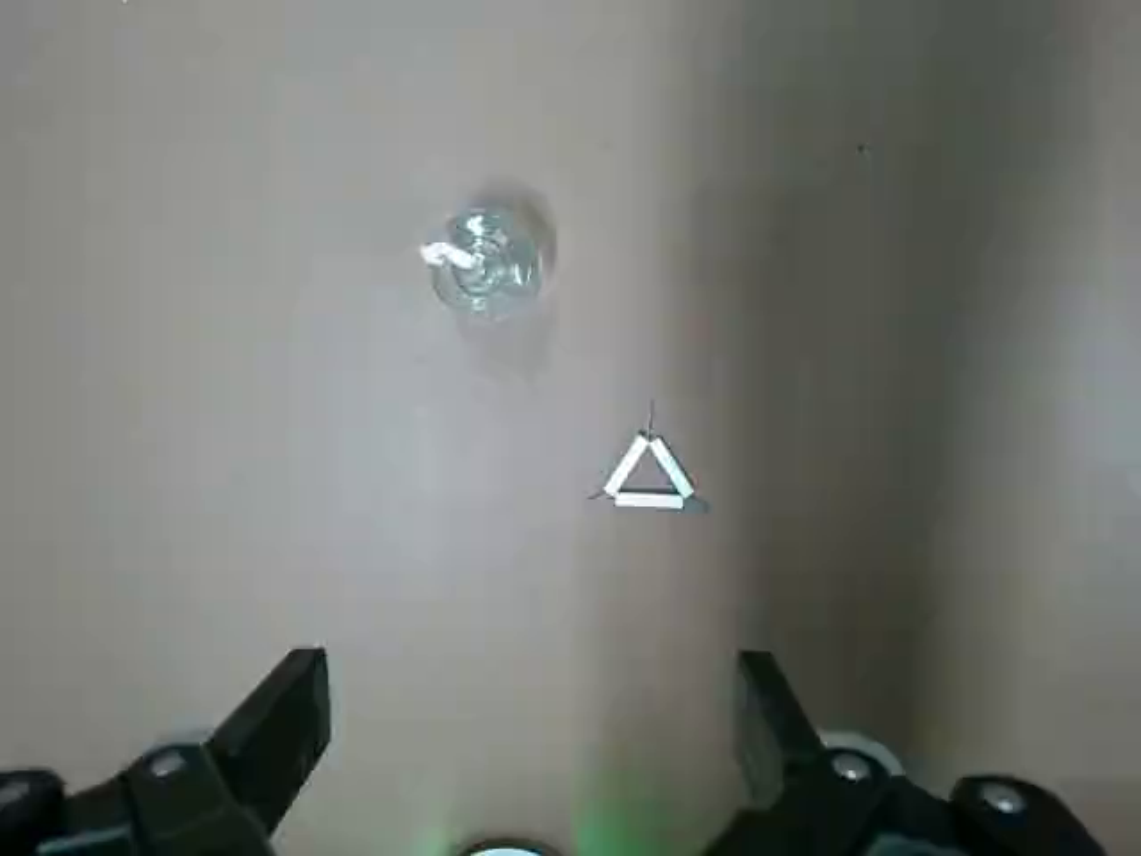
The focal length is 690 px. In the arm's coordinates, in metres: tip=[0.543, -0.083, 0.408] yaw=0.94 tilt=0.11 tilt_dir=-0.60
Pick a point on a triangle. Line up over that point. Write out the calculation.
Triangle: at (648, 475)
Spot straight below the gripper: (570, 379)
Offset right in the image ≈ 0.064 m
Offset up in the image ≈ -0.081 m
Image right, in the arm's axes = (cos(yaw), sin(yaw)) = (cos(0.94), sin(0.94)) = (0.590, 0.808)
Image up, in the arm's axes = (-sin(yaw), cos(yaw)) = (-0.808, 0.590)
Move = offset right · image right + offset up · image up = 0.064 · (0.590, 0.808) + (-0.081) · (-0.808, 0.590) = (0.103, 0.004) m
New position = tip + move = (0.543, -0.083) + (0.103, 0.004) = (0.646, -0.079) m
Length of the move = √(0.103² + 0.004²) = 0.103 m
Lined up before the move (within 0.02 m)? 0.103 ≥ 0.02, so no
